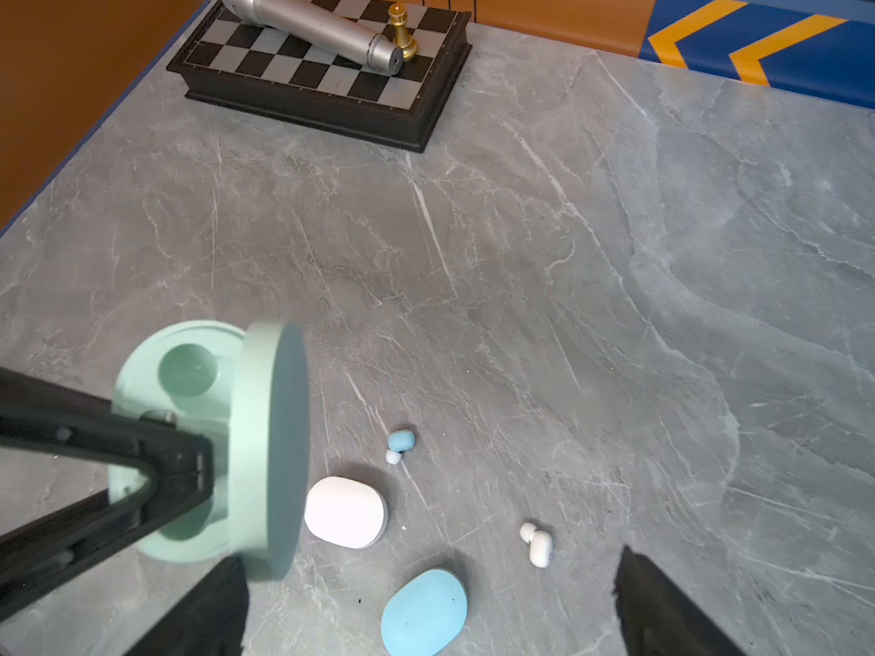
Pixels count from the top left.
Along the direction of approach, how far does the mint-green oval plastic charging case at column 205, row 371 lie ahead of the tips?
~42 mm
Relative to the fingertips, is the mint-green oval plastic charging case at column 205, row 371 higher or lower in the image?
higher
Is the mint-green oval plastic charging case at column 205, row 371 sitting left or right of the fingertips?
left
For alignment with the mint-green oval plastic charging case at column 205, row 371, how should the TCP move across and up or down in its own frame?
64 mm to the left, 22 mm up
